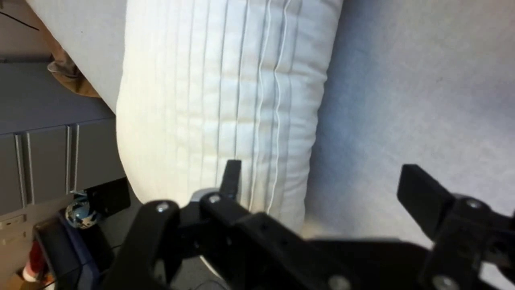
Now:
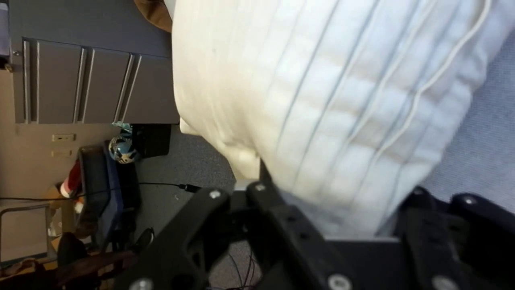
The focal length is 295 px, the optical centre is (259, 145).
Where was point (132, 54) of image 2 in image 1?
[68, 125]
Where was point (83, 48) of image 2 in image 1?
[17, 134]
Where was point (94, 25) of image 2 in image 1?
[21, 109]
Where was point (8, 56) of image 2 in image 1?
out of view
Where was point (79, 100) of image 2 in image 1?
[24, 185]
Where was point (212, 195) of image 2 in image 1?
on the gripper
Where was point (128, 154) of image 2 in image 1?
[88, 218]
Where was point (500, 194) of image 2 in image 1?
[357, 204]
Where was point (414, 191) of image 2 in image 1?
on the gripper
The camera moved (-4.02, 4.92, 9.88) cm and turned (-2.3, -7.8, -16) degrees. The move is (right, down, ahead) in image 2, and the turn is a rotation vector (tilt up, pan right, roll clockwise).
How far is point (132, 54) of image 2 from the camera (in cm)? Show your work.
In image 1: (68, 125)
Lens distortion: small
With the camera's turn undone = (68, 125) rotated by (2.3, 7.8, 16) degrees = (132, 72)
Shift in y = 72 - 54 = 18 px
Pixels from centre = 72 - 145 = -73 px
Depth = (focal length * move down - pixels from centre * move ahead) / shift = (295 * 4.92 - (-73) * 9.88) / 18 = (1451.4 - (-721.24)) / 18 = 2172.64 / 18 = 120.7 cm
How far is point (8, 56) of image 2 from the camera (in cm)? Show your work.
In image 1: out of view, so can't triangulate
Depth by eye: about 100.3 cm
